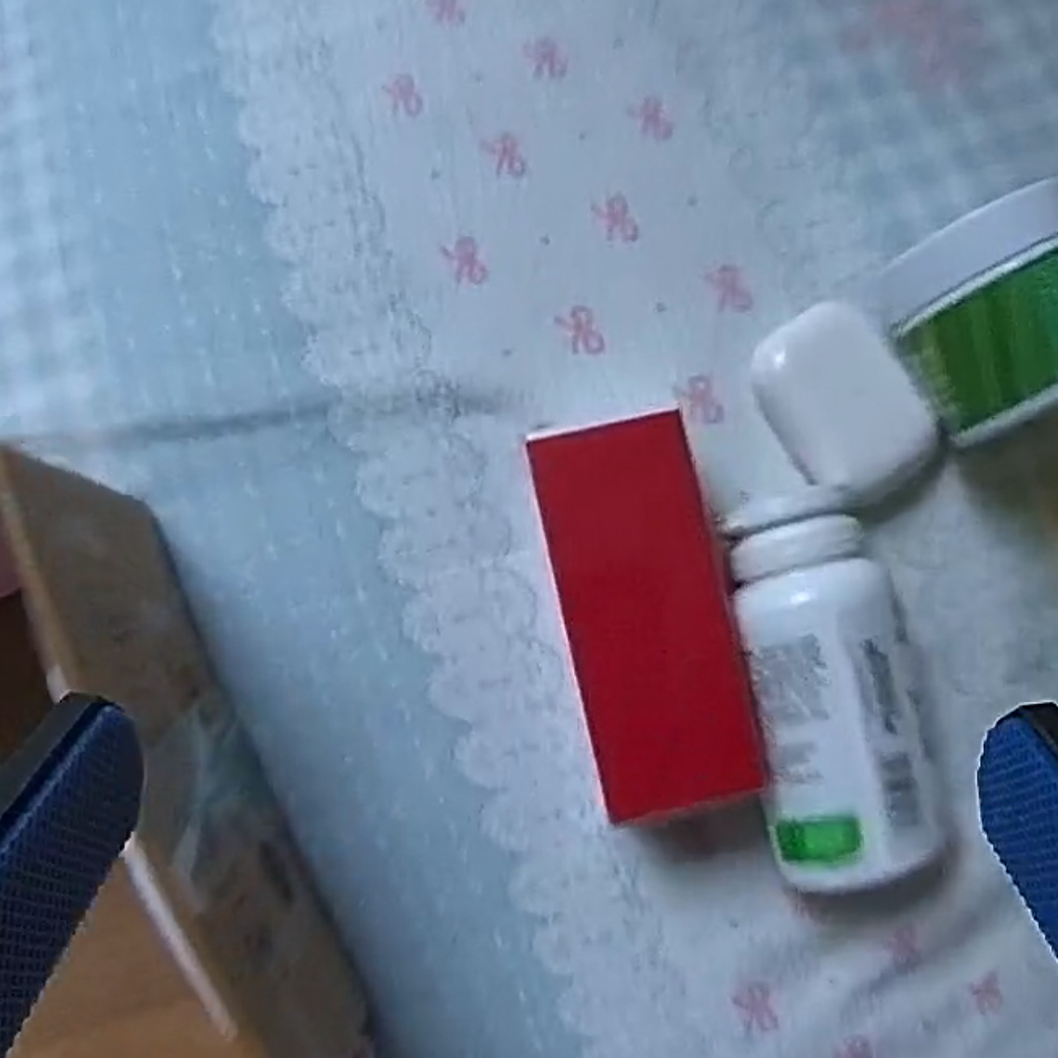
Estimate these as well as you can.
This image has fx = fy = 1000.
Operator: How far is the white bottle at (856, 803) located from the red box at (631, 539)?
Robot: 3.4in
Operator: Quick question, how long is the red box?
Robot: 3.9in
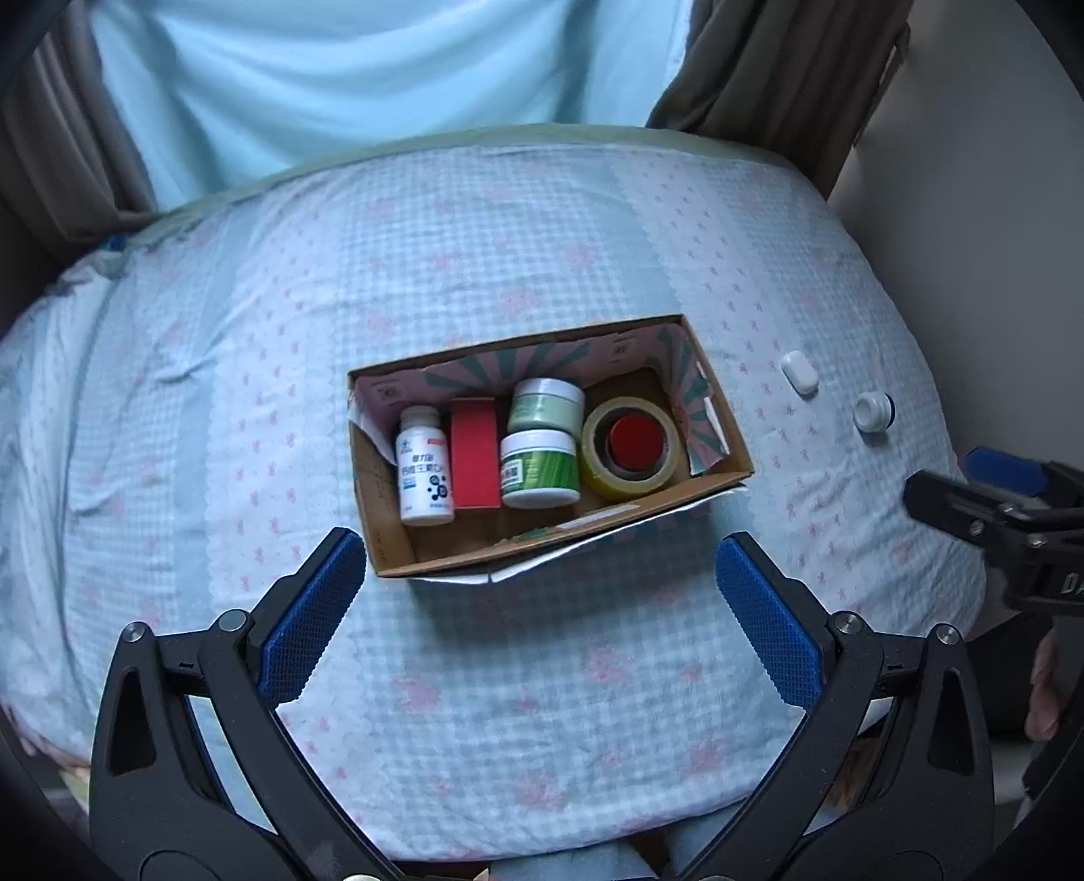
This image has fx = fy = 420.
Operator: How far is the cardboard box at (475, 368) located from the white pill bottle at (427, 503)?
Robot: 4.8in
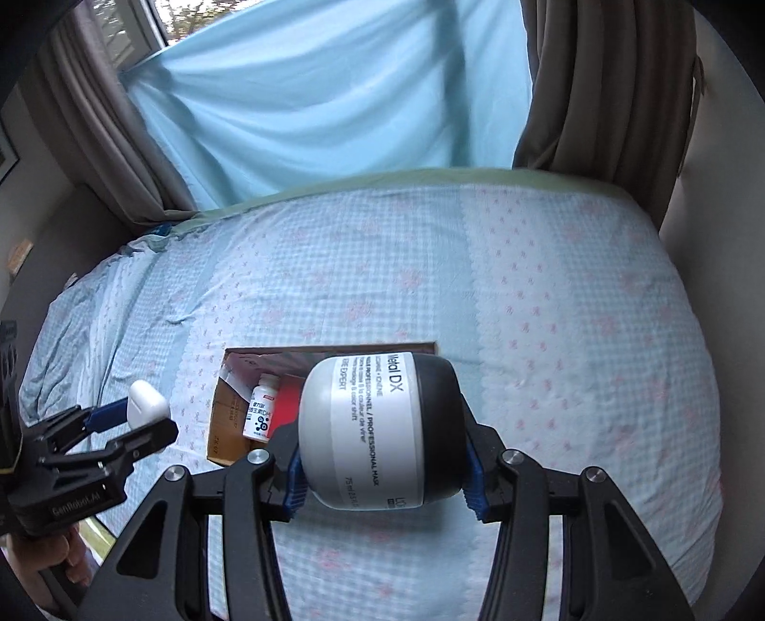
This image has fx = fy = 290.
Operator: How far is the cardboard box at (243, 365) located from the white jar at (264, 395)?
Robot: 2.4in
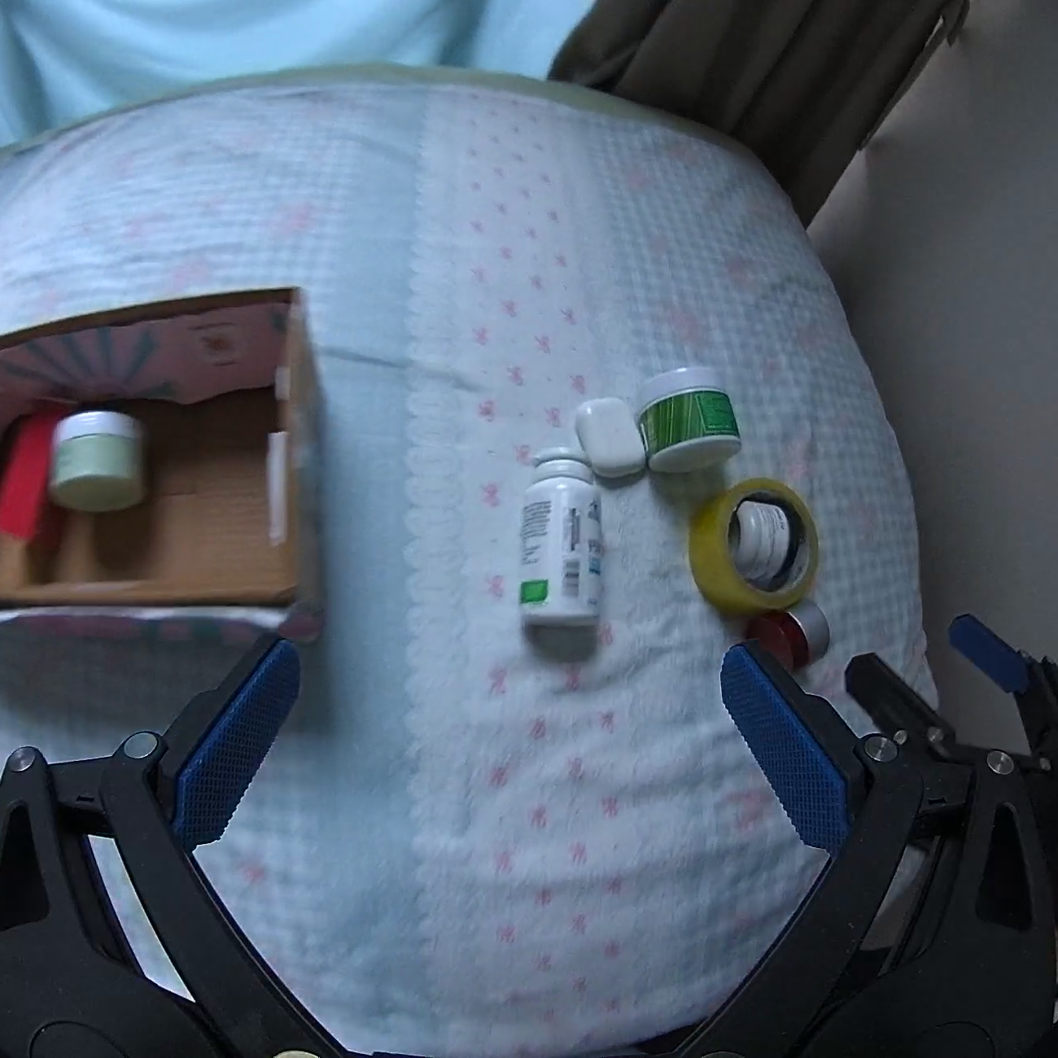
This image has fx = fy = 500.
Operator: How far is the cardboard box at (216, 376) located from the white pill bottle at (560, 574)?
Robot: 9.9in
